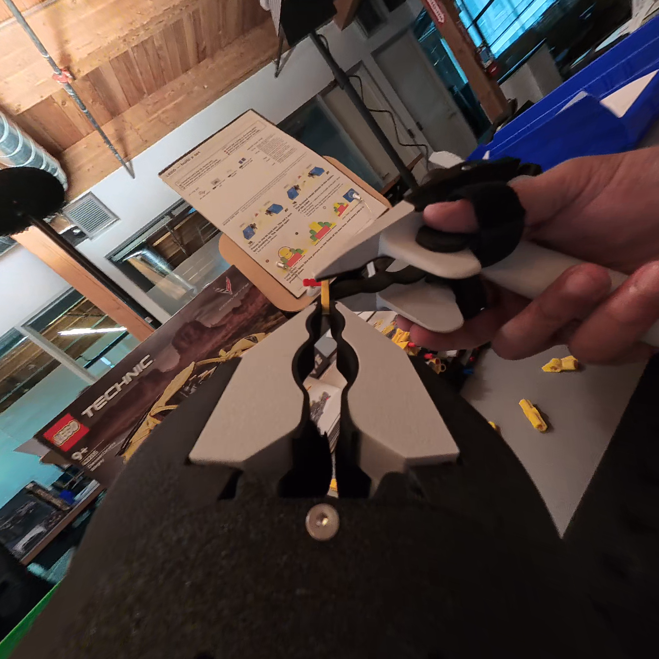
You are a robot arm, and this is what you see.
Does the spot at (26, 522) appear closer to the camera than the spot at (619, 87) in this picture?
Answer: nope
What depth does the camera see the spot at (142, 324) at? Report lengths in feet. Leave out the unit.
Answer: 7.5
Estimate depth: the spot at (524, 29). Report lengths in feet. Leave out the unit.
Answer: 14.4
